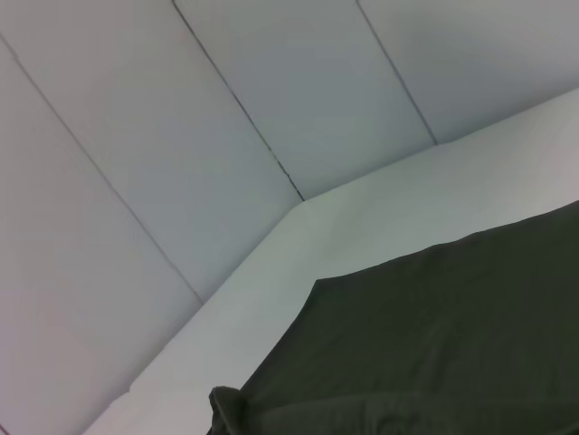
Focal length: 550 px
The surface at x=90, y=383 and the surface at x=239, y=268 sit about thirty-five centimetres from each other.
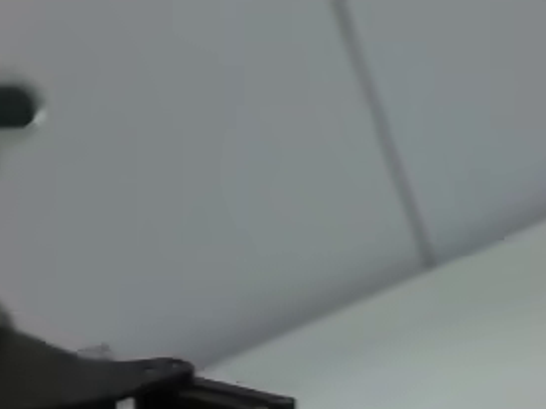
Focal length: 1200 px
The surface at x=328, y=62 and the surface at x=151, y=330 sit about twenty-three centimetres from each other.
